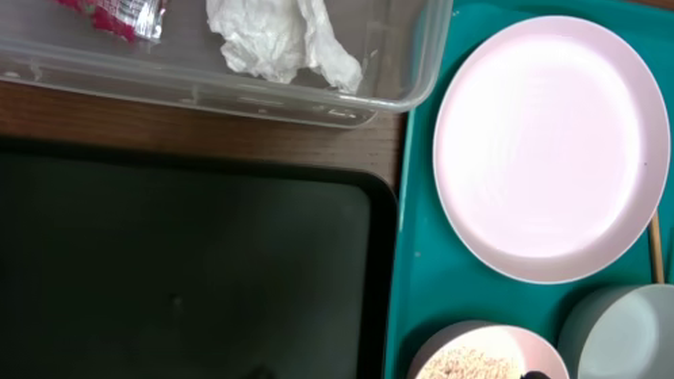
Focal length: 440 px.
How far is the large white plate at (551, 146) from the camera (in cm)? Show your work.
Actual span ≈ 18.7 cm
Edge pixels: (551, 16), (551, 282)
Apparent span = 282 - 16 = 266 px
Distance = focal length · actual span / apparent span = 440 · 18.7 / 266 = 30.9 cm
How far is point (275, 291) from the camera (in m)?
0.300
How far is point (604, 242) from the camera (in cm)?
34.0
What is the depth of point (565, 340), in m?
0.340
